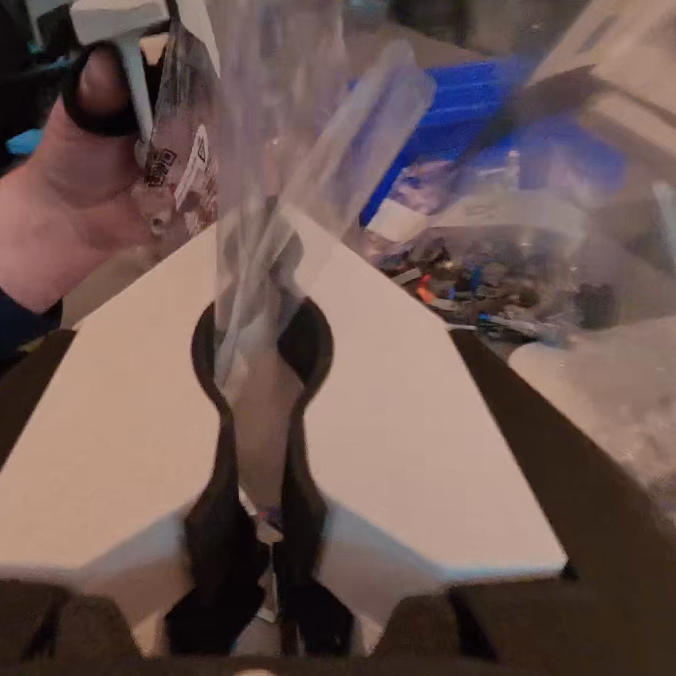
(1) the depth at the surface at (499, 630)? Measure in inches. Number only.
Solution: 2.5
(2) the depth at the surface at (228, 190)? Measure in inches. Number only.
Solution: 3.9
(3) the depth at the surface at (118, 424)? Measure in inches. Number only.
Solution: 3.1
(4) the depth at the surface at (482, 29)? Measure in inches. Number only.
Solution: 50.6
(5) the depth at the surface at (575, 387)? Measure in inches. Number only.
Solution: 17.2
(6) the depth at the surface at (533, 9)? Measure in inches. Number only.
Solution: 43.9
